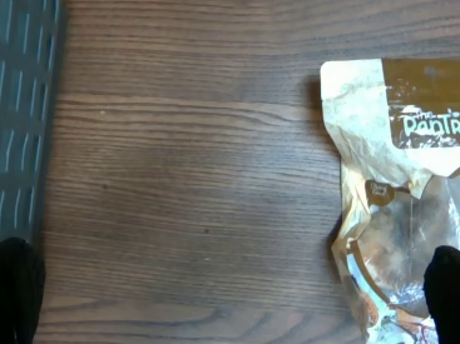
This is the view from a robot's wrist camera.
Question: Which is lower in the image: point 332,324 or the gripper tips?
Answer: Point 332,324

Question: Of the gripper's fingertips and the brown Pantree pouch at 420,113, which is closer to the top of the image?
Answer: The brown Pantree pouch at 420,113

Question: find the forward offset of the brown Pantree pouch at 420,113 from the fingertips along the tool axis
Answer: Approx. 17.7 centimetres

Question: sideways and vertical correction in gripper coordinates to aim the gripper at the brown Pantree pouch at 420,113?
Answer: 12.8 centimetres right; 4.4 centimetres down

